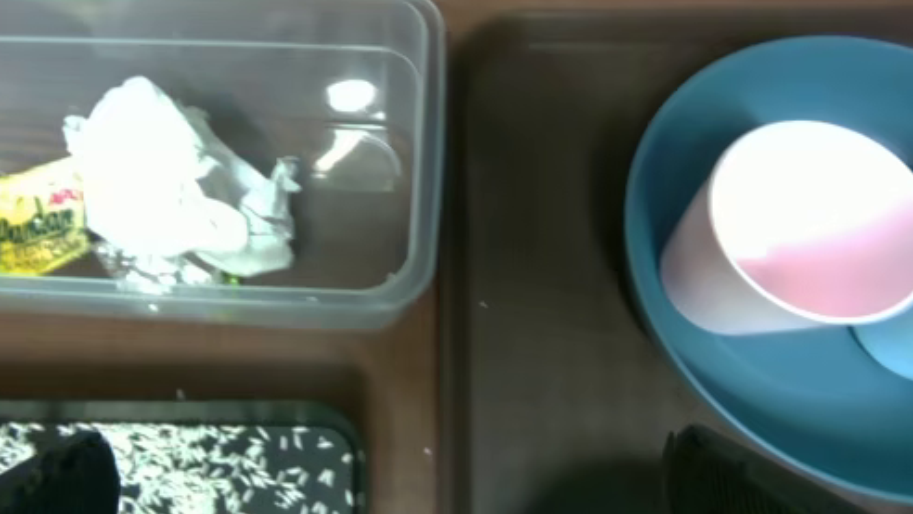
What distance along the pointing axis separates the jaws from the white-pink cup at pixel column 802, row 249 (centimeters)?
16.4 cm
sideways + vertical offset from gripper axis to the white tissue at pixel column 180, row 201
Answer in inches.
left: 3.3 in, then down: 0.8 in
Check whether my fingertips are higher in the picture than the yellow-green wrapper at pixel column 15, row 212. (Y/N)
N
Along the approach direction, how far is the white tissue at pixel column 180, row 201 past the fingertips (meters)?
0.164 m
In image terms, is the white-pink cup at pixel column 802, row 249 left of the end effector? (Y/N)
N
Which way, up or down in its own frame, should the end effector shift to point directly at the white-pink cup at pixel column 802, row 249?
down
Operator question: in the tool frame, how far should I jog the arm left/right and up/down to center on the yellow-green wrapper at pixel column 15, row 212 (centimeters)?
left: 18.9 cm, then down: 4.6 cm
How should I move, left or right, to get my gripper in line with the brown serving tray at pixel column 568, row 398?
right
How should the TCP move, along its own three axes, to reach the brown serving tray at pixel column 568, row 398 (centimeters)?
right: 8.6 cm, then down: 11.4 cm, then forward: 15.0 cm
